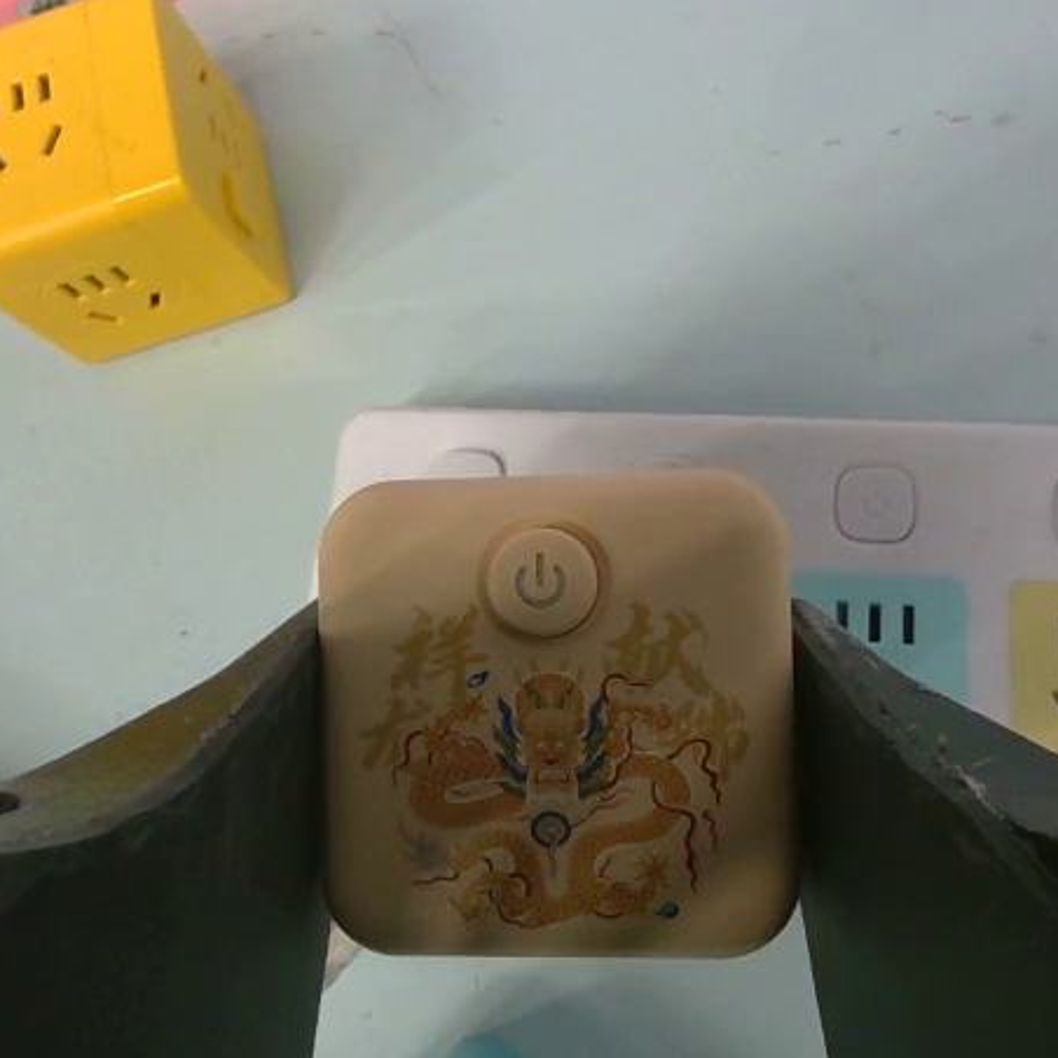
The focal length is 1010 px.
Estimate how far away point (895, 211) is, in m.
0.247
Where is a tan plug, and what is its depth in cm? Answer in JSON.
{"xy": [558, 710], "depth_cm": 11.3}
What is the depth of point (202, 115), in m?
0.234
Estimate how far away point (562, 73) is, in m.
0.271
